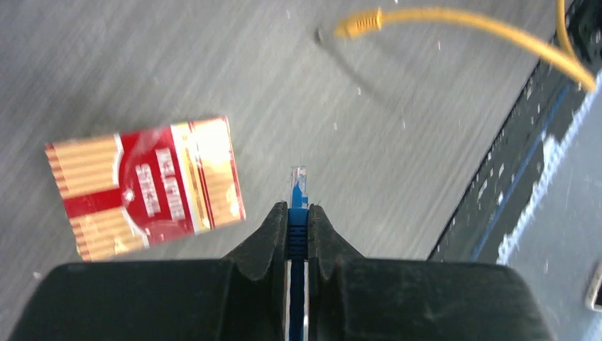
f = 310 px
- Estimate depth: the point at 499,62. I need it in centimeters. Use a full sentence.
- The z-distance from the camera to the point at 499,62 is 31.0cm.
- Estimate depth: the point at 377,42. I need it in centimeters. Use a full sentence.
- The z-distance from the camera to the point at 377,42 is 24.1cm.
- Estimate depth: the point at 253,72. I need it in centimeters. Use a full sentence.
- The z-distance from the camera to the point at 253,72 is 20.3cm.
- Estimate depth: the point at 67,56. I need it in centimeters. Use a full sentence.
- The z-distance from the camera to the point at 67,56 is 15.9cm.
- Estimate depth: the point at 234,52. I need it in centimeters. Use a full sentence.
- The z-distance from the camera to the point at 234,52 is 19.6cm.
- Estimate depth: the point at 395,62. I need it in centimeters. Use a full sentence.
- The z-distance from the camera to the point at 395,62 is 25.3cm.
